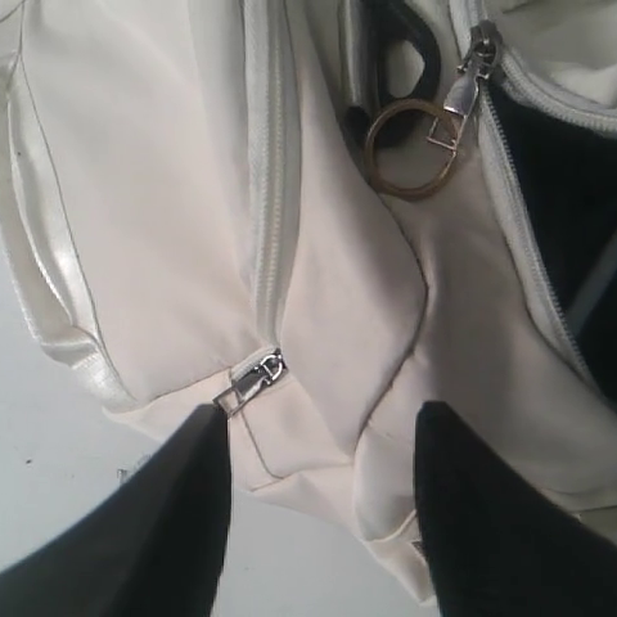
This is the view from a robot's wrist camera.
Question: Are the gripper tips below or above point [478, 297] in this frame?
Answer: Below.

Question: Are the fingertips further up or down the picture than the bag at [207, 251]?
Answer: Down.

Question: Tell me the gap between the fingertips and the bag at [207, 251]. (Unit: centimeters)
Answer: Approximately 15.9cm.

